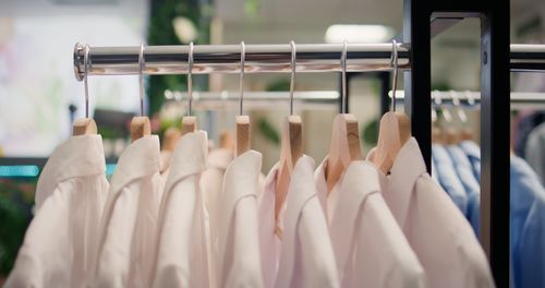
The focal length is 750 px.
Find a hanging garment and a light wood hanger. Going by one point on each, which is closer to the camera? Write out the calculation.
Hanging garment: at (467, 184), depth ≈ 123.5 cm
Light wood hanger: at (288, 146), depth ≈ 95.6 cm
Compare the depths: 95.6 < 123.5
Closer: light wood hanger
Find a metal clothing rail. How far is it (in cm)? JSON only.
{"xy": [231, 60], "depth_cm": 93.8}
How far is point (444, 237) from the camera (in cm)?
82.4
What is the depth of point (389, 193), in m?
0.920
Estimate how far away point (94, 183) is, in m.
0.936
